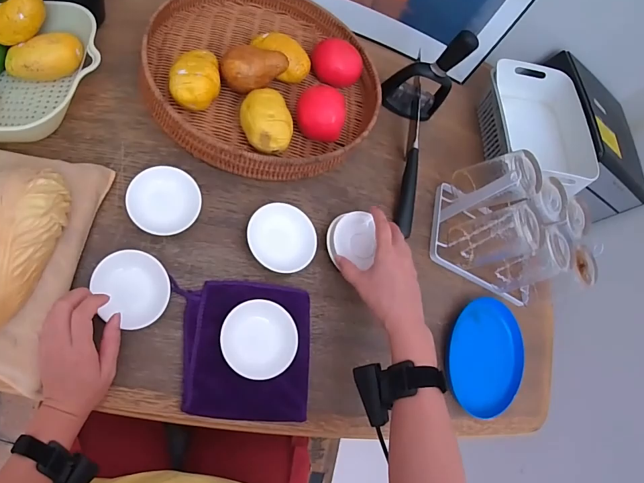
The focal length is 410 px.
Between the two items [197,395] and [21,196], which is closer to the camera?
[21,196]

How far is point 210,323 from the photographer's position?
0.43m

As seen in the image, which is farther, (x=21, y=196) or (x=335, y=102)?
(x=335, y=102)

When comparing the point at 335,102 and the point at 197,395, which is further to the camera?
the point at 335,102

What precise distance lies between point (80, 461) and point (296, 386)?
0.838ft

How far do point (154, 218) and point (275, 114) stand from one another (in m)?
0.19

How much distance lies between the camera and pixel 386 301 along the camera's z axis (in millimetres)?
430

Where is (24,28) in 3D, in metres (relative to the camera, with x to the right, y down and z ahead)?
(-0.335, -0.284, 0.363)

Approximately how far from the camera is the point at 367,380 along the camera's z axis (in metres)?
0.43

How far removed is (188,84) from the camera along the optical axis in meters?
0.46

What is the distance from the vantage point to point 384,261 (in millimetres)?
456

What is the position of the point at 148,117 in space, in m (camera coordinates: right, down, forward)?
(-0.213, -0.167, 0.483)

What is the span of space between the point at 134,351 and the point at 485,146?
25.97 inches

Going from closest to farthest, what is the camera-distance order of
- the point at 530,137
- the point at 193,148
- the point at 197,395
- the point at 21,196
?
the point at 21,196 → the point at 197,395 → the point at 193,148 → the point at 530,137

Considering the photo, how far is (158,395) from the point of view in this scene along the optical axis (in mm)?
400

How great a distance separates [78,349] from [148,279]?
0.370 ft

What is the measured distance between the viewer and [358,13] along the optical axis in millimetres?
663

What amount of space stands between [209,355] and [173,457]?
0.698 ft

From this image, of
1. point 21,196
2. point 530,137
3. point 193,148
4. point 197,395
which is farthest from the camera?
point 530,137

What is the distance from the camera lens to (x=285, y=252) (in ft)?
1.60

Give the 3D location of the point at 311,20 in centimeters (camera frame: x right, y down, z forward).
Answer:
(0.4, -37.4, 63.3)

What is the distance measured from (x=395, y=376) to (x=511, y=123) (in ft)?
1.68

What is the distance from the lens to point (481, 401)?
559 mm
